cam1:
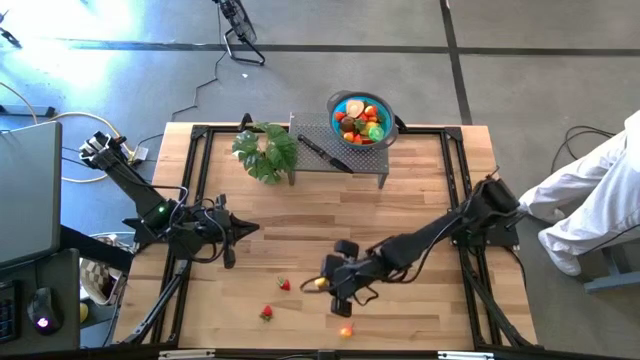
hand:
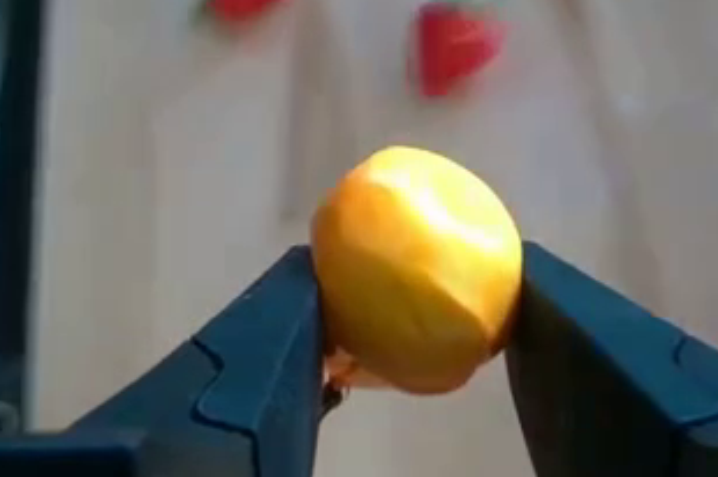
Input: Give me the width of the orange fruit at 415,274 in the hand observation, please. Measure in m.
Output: 0.025m
